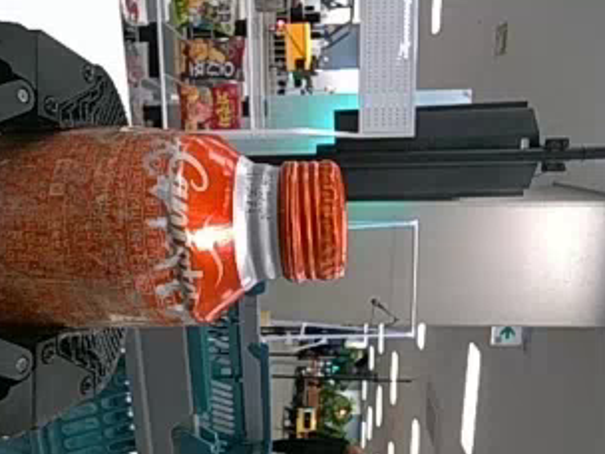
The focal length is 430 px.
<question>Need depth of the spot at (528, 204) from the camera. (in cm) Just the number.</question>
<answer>227.5</answer>
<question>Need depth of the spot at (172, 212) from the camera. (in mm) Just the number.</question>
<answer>125</answer>
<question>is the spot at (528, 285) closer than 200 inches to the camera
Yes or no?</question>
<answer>Yes.</answer>
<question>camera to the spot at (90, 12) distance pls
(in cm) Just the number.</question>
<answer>60.8</answer>
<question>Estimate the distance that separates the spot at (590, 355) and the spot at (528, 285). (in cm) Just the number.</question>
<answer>73.1</answer>
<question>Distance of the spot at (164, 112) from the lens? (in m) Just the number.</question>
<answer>1.359</answer>
